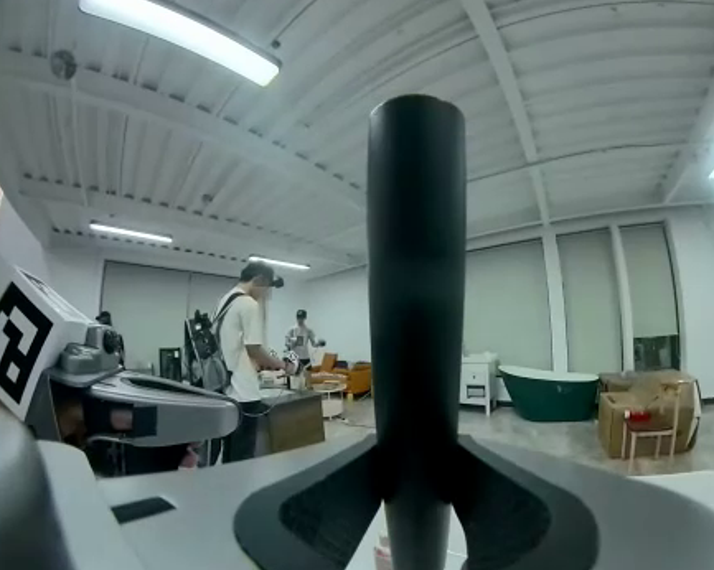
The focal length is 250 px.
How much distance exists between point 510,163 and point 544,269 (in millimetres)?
1716

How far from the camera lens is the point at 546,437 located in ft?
5.792

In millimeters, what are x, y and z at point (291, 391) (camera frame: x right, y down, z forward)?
(-560, 838, 1947)

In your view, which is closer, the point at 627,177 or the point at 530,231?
the point at 627,177

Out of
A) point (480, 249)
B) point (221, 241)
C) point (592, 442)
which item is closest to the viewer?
point (592, 442)

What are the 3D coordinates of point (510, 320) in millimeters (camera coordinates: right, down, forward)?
(2264, 502, 3215)

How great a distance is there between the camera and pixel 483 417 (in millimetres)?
2660

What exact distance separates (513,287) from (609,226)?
1.665 meters

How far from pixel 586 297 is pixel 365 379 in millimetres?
3955

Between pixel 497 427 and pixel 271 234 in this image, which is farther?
pixel 271 234

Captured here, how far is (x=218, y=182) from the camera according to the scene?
2.750 m

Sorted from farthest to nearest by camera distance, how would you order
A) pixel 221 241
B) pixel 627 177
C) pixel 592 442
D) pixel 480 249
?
pixel 221 241 → pixel 480 249 → pixel 627 177 → pixel 592 442

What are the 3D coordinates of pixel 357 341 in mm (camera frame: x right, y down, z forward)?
(-24, 1209, 5307)

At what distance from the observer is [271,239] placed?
4330mm

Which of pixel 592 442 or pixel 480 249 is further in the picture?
pixel 480 249

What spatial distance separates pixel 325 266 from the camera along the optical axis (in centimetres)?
586.9

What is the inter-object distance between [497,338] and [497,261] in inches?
48.68

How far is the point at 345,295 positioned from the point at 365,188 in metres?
3.127

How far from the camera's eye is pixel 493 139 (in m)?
1.911

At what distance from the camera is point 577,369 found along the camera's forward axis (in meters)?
2.399

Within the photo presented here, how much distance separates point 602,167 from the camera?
1749 mm

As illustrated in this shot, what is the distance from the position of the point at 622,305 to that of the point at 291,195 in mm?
4497

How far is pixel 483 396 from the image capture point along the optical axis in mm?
2807
